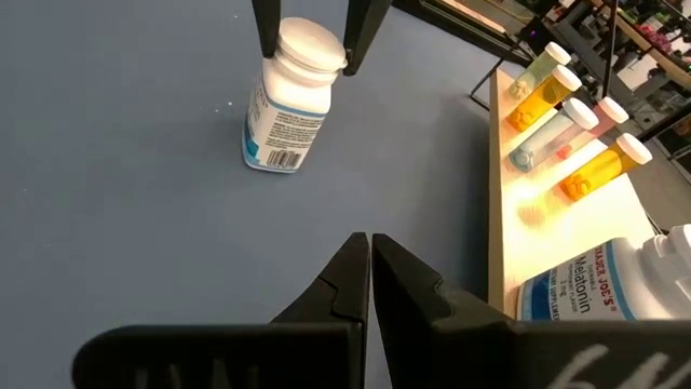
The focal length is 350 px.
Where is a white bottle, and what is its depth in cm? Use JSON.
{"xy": [292, 93], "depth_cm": 18.1}
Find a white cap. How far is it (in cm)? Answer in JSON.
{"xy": [581, 113], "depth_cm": 24.5}
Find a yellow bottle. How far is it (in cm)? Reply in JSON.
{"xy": [559, 84], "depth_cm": 29.4}
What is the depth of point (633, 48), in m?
2.664
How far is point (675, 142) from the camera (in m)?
3.334
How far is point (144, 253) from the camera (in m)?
0.160
